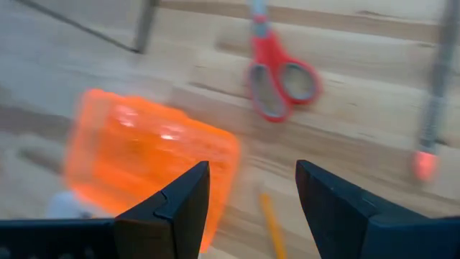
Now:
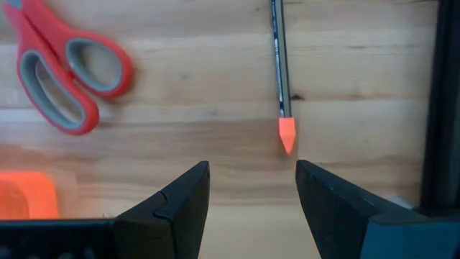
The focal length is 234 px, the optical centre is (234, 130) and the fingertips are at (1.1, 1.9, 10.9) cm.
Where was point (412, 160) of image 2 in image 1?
out of view
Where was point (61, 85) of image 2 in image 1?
[271, 89]
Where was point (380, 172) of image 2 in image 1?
out of view
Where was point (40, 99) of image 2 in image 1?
[257, 94]
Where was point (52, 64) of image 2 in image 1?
[270, 75]
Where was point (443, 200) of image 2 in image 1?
out of view
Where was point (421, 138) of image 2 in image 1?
out of view
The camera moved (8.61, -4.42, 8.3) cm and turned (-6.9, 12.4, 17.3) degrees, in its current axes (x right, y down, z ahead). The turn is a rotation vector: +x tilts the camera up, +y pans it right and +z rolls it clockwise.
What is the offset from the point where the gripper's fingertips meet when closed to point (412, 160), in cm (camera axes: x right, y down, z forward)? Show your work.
Match in image 1: out of view, so can't triangulate
Estimated depth ~ 16.3 cm
Right of the camera ~ 12.6 cm
Down from the camera ~ 2.1 cm
From the fingertips = (right, down, depth) - fingertips = (12.6, 2.1, 16.3) - (1.1, 1.9, 10.9) = (11.5, 0.2, 5.4) cm
Between the fingers? no
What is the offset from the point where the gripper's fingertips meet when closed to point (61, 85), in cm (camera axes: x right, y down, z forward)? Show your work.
Match in image 1: (271, 89)
Lens distortion: small
Corrected for the turn = (271, 89) rotated by (6.9, -12.4, -17.3) degrees = (203, 58)
Shift in x = 203 - 61 = 142 px
Pixels from centre = 203 - 234 = -31 px
Depth = (focal length * move right - pixels from centre * move ahead) / shift = (234 * 8.61 - (-31) * 8.3) / 142 = (2014.74 - (-257.3)) / 142 = 2272.04 / 142 = 16.0 cm
Right of the camera ~ -12.1 cm
Down from the camera ~ -3.2 cm
From the fingertips = (right, down, depth) - fingertips = (-12.1, -3.2, 16.0) - (1.1, 1.9, 10.9) = (-13.2, -5.1, 5.1) cm
Between the fingers? no
